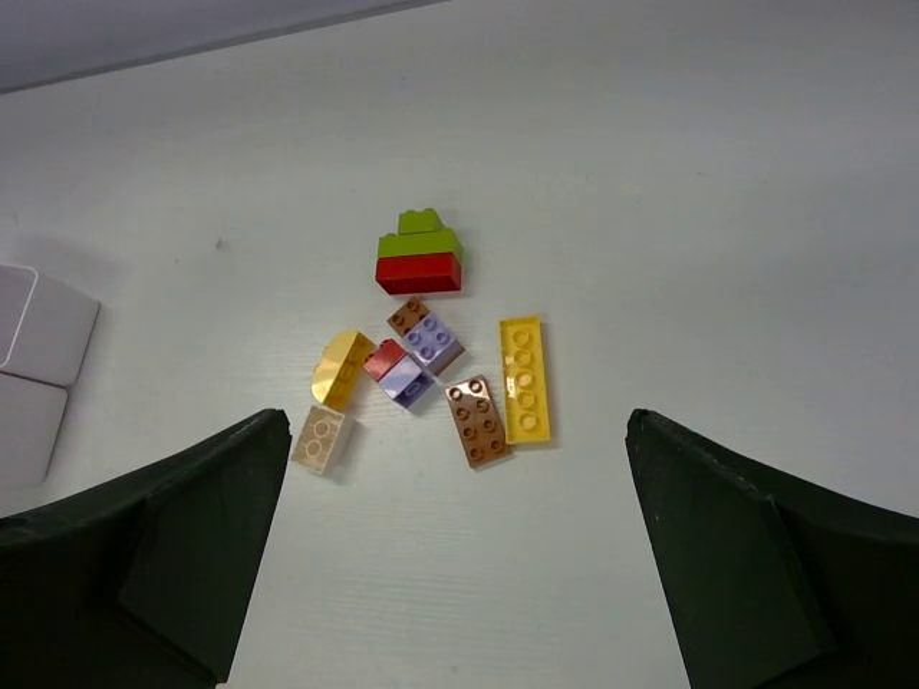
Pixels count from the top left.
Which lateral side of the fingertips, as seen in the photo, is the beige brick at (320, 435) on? left
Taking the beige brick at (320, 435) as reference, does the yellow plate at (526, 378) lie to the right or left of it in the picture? right
